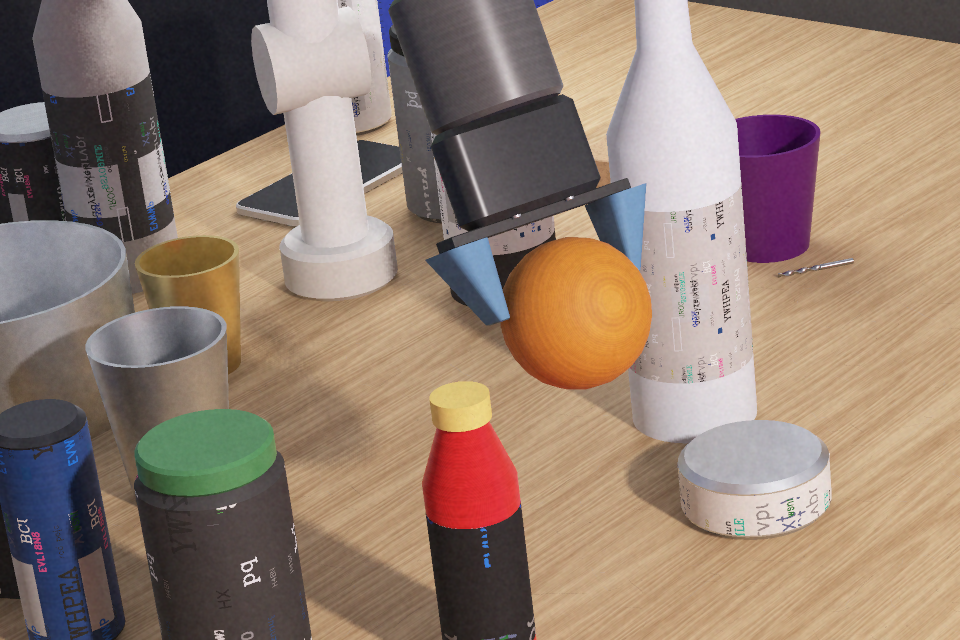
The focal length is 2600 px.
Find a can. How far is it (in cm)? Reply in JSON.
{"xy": [754, 479], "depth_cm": 143.1}
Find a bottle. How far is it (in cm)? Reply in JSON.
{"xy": [475, 522], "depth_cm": 129.5}
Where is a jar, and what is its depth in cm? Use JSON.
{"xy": [220, 529], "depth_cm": 129.5}
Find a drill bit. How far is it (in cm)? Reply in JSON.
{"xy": [818, 267], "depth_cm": 176.0}
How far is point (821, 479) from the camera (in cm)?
144.2
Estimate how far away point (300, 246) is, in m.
1.81
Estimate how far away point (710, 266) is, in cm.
150.8
